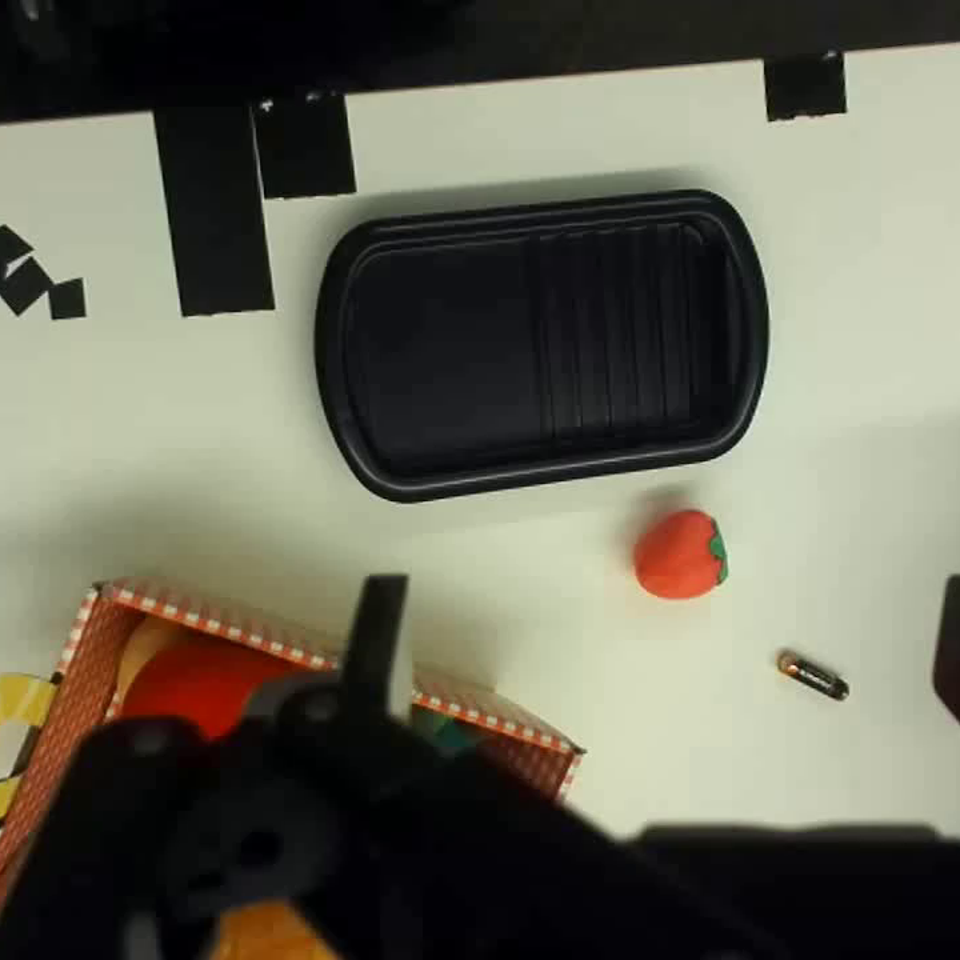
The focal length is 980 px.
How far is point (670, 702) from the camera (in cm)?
63.2
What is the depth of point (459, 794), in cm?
9.3
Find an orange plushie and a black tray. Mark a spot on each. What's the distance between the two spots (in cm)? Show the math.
Orange plushie: pixel (680, 548), depth ≈ 56.4 cm
Black tray: pixel (544, 331), depth ≈ 55.6 cm
Gap across the image ≈ 14.7 cm
Depth gap = 56.4 - 55.6 = 0.8 cm
Total distance = √(gap across the image² + depth gap²) = √(14.7² + 0.8²) = 14.7 cm
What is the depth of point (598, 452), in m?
0.561
